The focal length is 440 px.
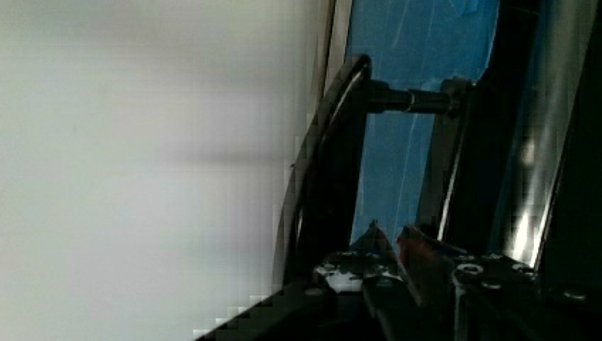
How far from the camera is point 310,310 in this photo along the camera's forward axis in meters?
0.102

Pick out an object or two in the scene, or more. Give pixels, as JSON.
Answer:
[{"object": "handle", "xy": [413, 101]}]
